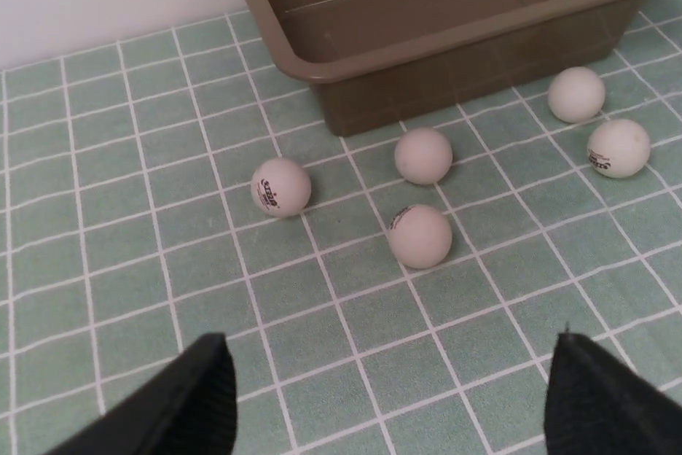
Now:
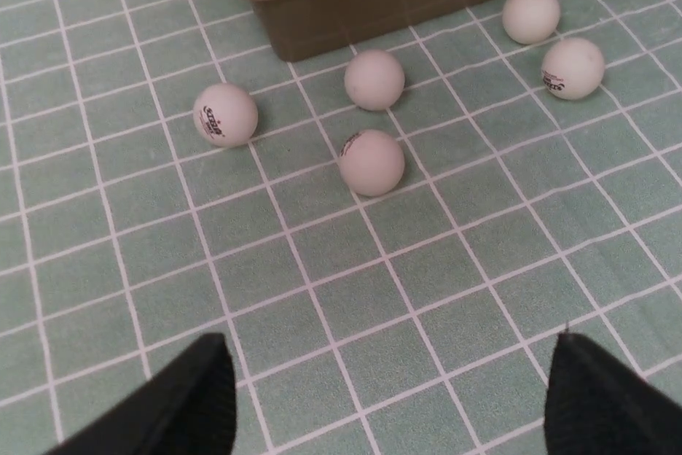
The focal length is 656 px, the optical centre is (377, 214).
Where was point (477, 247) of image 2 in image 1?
[524, 323]
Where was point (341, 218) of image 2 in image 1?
[389, 289]
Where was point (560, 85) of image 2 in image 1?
[606, 164]
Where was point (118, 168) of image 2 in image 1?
[178, 235]
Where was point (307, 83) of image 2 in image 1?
[357, 157]
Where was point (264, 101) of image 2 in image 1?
[317, 173]
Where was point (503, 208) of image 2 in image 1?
[550, 285]
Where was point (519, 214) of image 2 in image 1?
[567, 291]
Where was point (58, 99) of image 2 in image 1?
[124, 169]
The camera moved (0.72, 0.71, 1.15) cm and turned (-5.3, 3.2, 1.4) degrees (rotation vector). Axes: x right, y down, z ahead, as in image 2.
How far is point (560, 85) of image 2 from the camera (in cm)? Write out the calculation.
Match in image 1: (606, 164)
Lens distortion: small
Without the rotation = (606, 164) rotated by (5.3, -3.2, -1.4) degrees = (566, 99)
Shift in y = 99 − 85 = 14 px
Pixels from centre = 99 − 214 = -115 px
Depth = (focal length × move down − pixels from centre × move ahead) / shift = (656 × 0.71 − (-115) × 1.15) / 14 = (465.76 − (-132.25)) / 14 = 598.01 / 14 = 42.7 cm
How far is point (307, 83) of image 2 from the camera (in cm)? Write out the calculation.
Match in image 1: (357, 157)
Lens distortion: small
Without the rotation = (357, 157) rotated by (5.3, -3.2, -1.4) degrees = (318, 96)
Shift in y = 96 − 83 = 13 px
Pixels from centre = 96 − 214 = -118 px
Depth = (focal length × move down − pixels from centre × move ahead) / shift = (656 × 0.71 − (-118) × 1.15) / 13 = (465.76 − (-135.7)) / 13 = 601.46 / 13 = 46.3 cm
